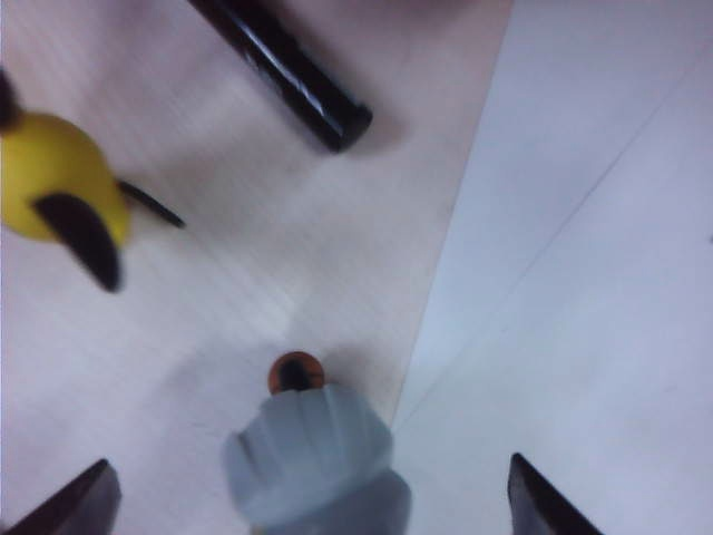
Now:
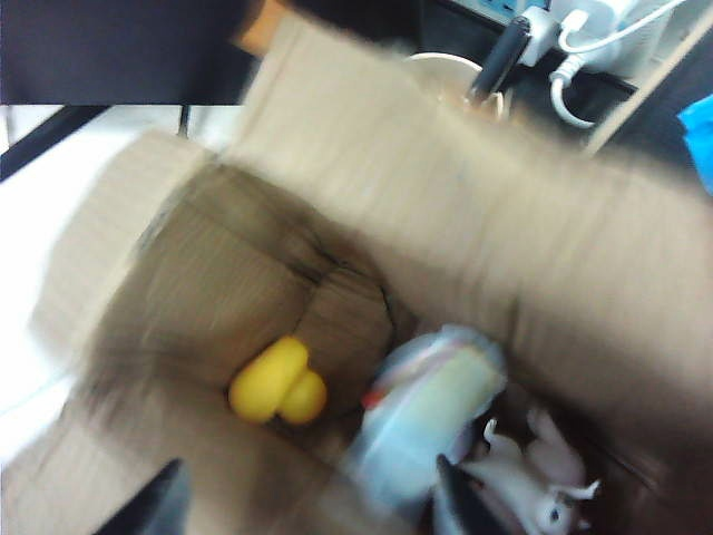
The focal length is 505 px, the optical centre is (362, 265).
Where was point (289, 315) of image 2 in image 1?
out of view
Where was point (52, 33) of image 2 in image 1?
out of view
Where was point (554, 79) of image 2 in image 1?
out of view
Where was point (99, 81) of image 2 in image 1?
out of view
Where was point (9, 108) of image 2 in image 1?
out of view
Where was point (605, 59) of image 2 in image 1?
out of view
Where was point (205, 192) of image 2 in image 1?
out of view
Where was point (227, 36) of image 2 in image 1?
out of view
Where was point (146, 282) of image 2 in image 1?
out of view
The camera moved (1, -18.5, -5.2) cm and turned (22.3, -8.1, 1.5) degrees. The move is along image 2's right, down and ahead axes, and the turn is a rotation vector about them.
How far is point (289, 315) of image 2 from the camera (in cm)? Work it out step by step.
Match in image 1: out of view, so can't triangulate
Depth: about 27.3 cm
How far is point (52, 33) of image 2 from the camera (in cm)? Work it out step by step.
Match in image 1: out of view, so can't triangulate
Depth: about 29.9 cm
